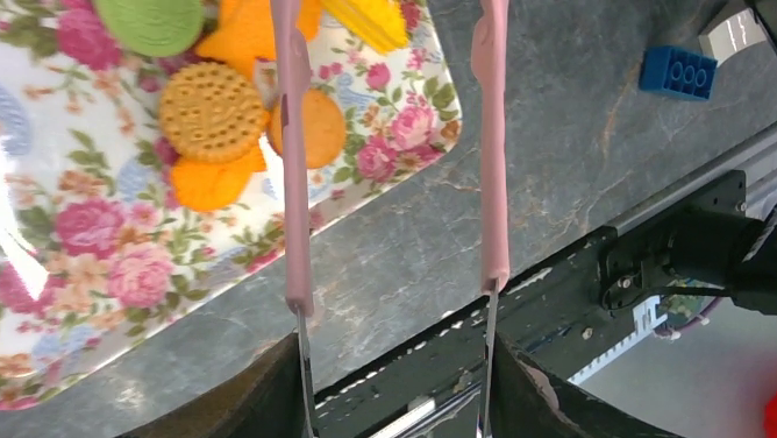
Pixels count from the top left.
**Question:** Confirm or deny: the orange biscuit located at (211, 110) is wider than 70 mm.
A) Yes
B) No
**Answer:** B)

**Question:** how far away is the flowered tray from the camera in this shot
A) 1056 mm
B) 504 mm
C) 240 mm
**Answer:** C)

